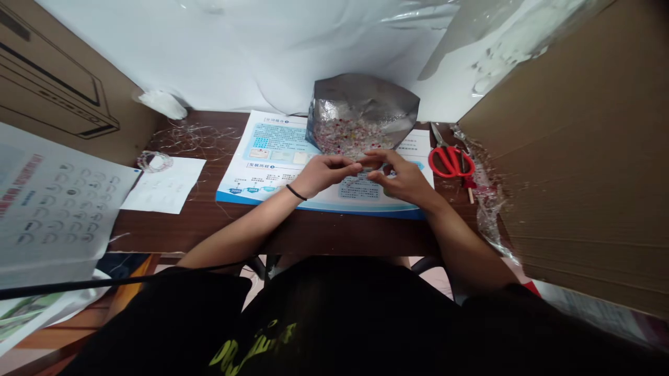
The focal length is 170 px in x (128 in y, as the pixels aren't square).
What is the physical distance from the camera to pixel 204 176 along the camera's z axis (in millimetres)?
333

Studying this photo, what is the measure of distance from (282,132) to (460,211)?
438 millimetres

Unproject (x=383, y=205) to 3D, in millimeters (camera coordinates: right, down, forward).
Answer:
(98, 41, 318)

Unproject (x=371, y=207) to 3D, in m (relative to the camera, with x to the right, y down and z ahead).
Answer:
(0.074, 0.047, 0.316)

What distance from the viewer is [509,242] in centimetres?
31.3

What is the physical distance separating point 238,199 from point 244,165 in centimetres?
9.3

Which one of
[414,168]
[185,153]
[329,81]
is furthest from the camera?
[185,153]

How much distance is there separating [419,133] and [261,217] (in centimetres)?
41.3

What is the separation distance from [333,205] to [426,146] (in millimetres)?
281

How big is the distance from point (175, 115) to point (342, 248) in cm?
54.3

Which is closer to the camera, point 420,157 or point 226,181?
point 226,181

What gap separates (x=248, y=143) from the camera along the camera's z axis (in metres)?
0.357

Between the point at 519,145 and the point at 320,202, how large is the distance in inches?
14.58

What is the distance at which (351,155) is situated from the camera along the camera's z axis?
361 millimetres

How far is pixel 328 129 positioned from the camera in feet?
1.222

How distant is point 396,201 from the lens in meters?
0.322

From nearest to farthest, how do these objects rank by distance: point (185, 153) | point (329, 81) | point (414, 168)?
point (414, 168)
point (329, 81)
point (185, 153)

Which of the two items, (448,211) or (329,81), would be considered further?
(329,81)

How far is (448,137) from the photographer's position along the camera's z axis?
0.393 metres

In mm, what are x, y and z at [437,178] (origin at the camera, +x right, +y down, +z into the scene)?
(227, -31, 360)

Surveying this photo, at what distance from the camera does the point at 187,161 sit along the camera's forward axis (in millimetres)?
340

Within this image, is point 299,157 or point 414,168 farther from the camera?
point 299,157

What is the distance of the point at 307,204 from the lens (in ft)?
1.021
